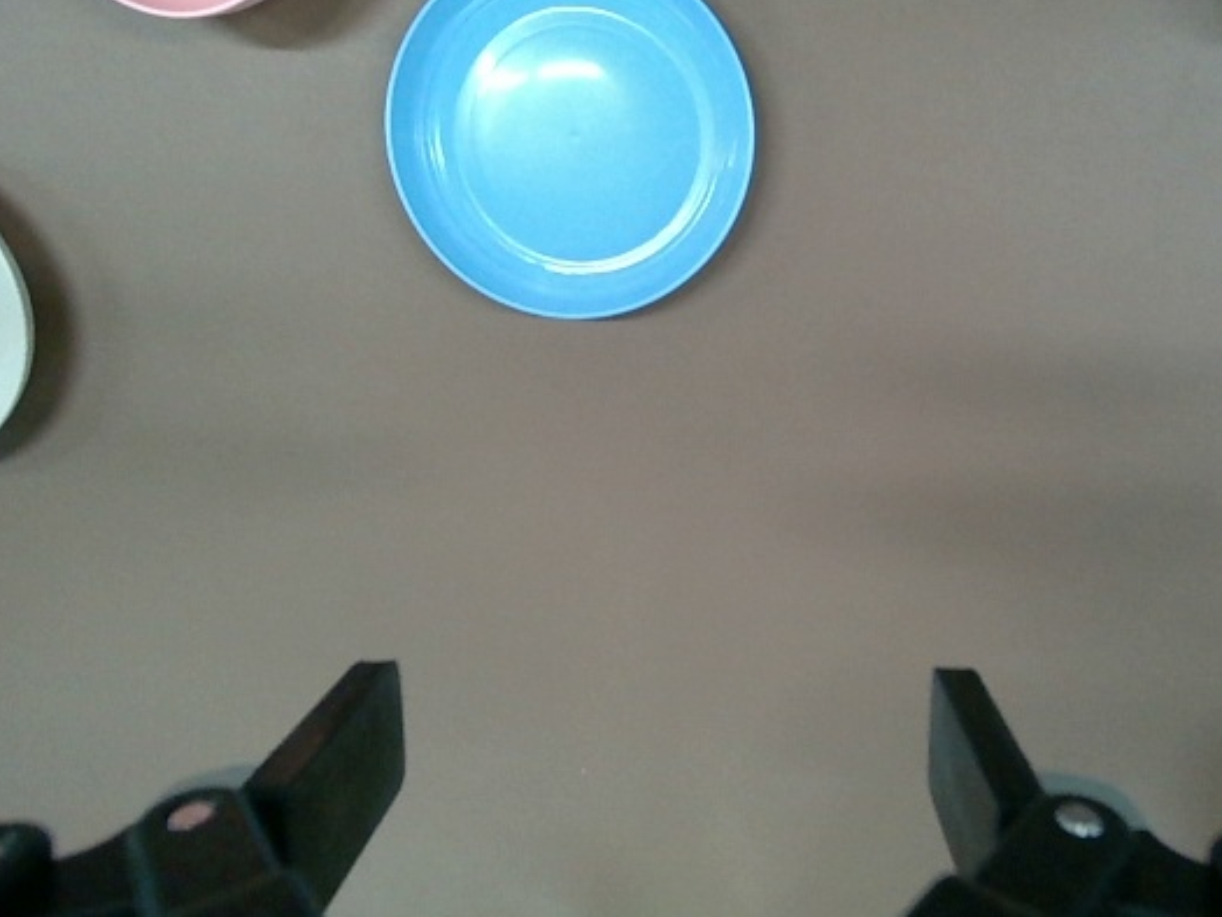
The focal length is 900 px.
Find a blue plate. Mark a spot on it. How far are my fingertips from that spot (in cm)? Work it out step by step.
Where the fingertips would meet: at (675, 689), depth ≈ 16.4 cm
Blue plate: at (571, 115), depth ≈ 49.5 cm
Ahead = object depth - fingertip depth = 49.5 - 16.4 = 33.1 cm
Right of the fingertips ≈ -7.9 cm
Down from the fingertips ≈ -19.6 cm
Total distance = √(ahead² + right² + down²) = √(33.1² + (-7.9)² + (-19.6)²) = 39.3 cm
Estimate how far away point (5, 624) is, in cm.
57.9
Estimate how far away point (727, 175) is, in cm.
49.4
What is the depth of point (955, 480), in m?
0.54
